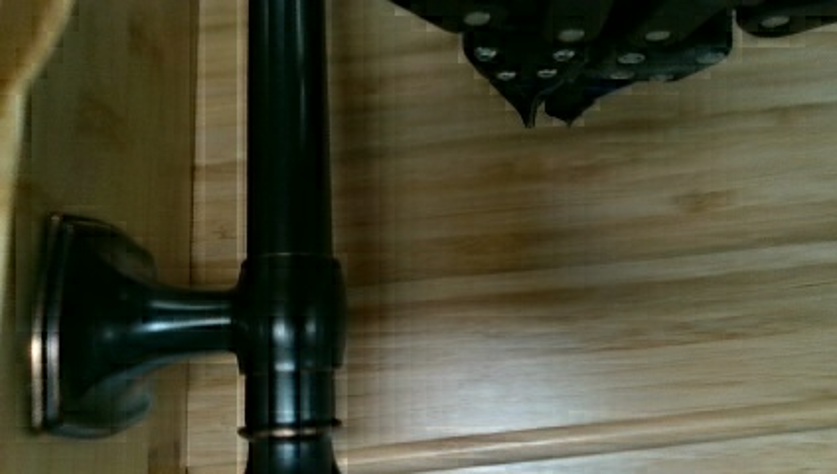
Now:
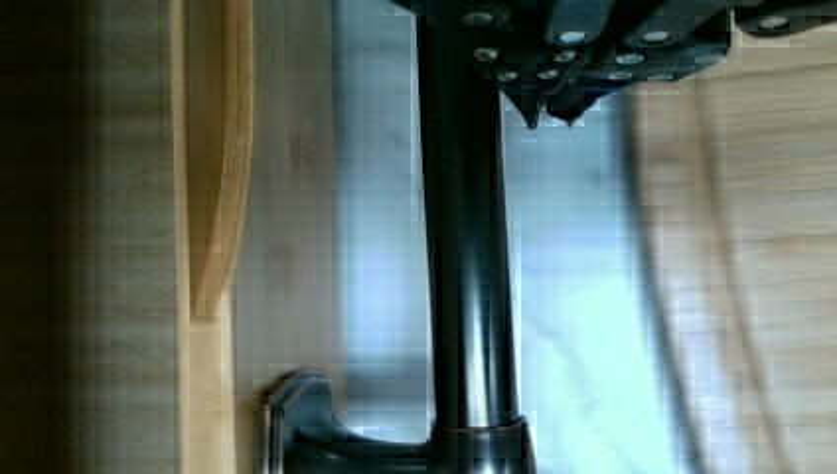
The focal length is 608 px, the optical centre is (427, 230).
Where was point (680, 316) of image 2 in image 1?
hidden
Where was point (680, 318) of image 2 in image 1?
hidden
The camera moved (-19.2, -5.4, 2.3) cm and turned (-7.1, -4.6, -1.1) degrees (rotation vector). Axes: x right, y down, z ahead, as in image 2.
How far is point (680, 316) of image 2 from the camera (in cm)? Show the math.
Same point in image 1: hidden, so can't triangulate
Estimated depth ≈ 21.2 cm
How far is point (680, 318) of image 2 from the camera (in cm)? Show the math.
Same point in image 1: hidden, so can't triangulate
Estimated depth ≈ 21.2 cm
